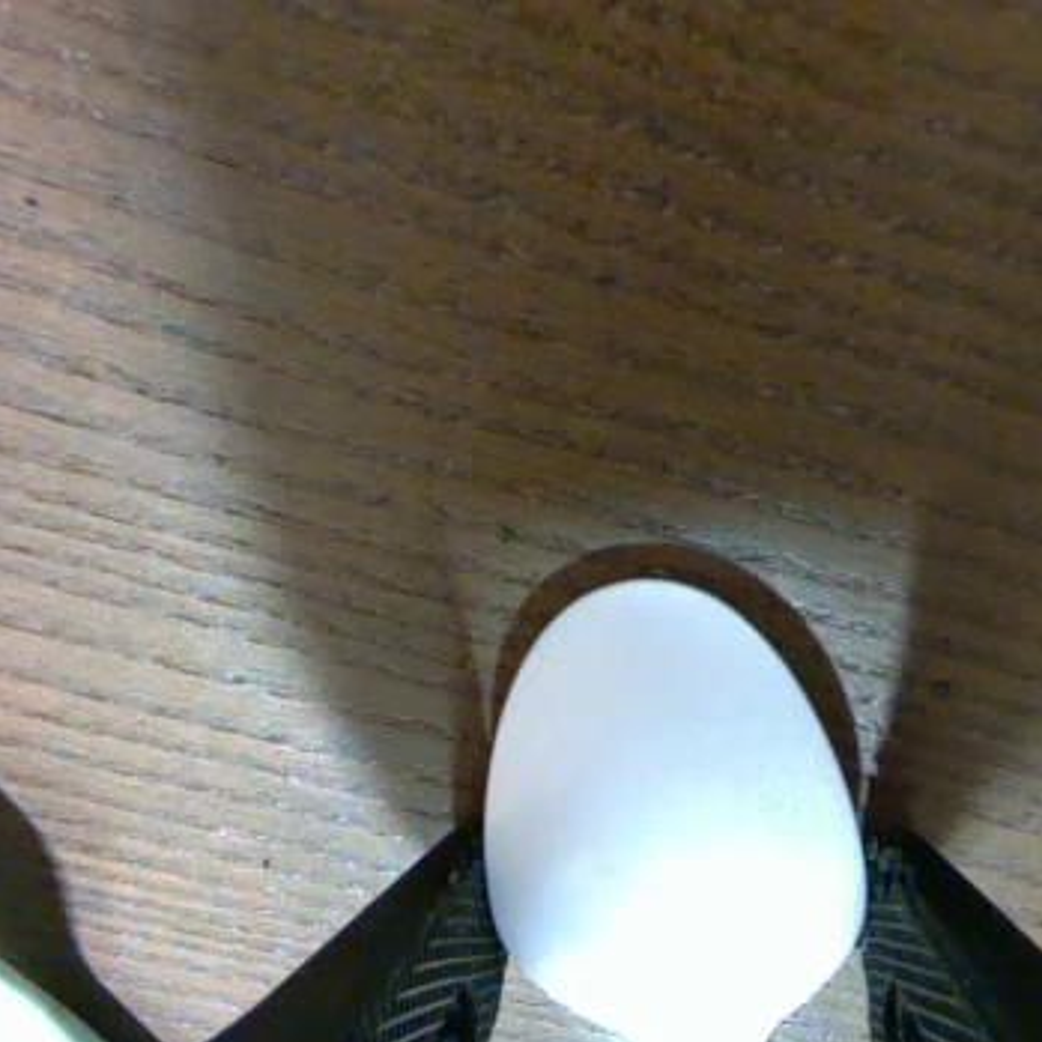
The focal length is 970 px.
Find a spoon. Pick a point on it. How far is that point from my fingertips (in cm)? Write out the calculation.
Where the fingertips would meet: at (660, 883), depth ≈ 9.5 cm
Spoon: at (673, 846), depth ≈ 8.3 cm
Forward = object depth - fingertip depth = 8.3 - 9.5 = -1.2 cm
Right of the fingertips ≈ 0.1 cm
Down from the fingertips ≈ -0.8 cm
Distance = √(forward² + right² + down²) = √((-1.2)² + 0.1² + (-0.8)²) = 1.4 cm
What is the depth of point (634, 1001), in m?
0.09
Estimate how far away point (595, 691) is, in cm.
8.0
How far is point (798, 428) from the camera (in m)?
0.07
